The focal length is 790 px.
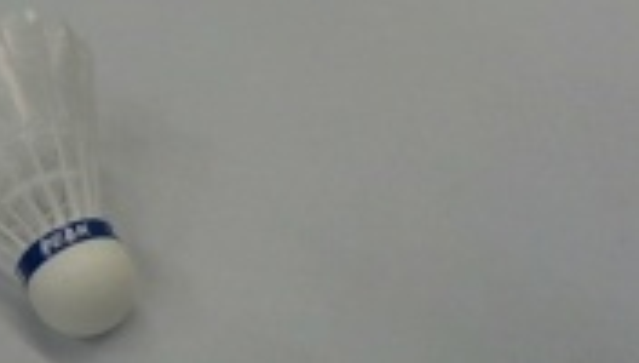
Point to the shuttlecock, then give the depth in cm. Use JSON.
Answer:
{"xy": [30, 176], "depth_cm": 19.0}

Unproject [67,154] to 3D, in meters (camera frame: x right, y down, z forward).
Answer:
(-0.063, -0.007, 0.196)

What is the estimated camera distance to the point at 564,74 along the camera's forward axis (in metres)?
0.28

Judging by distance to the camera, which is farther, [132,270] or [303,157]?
[303,157]

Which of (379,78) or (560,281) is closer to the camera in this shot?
(560,281)

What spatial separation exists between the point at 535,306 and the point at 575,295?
0.01m

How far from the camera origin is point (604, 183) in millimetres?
238

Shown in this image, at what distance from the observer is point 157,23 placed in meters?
0.31

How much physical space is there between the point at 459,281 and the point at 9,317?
0.386ft

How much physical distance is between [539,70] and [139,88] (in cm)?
14.0

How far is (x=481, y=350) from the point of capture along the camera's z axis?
7.63 inches

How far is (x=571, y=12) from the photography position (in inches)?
12.27

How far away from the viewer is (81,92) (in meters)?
0.21

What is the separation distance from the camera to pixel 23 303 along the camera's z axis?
204 millimetres

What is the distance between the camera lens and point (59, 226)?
18.6 cm

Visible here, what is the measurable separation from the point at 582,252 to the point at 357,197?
0.06m

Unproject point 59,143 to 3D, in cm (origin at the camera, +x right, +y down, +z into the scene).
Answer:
(-6.5, -1.0, 19.6)

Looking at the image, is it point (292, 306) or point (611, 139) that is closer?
point (292, 306)
